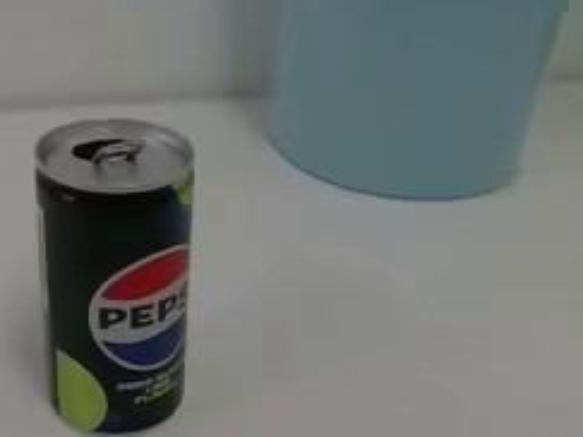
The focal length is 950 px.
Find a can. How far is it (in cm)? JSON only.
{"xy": [113, 219], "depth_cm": 29.4}
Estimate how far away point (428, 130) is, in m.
0.499
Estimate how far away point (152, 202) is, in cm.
29.4
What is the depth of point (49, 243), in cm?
31.4
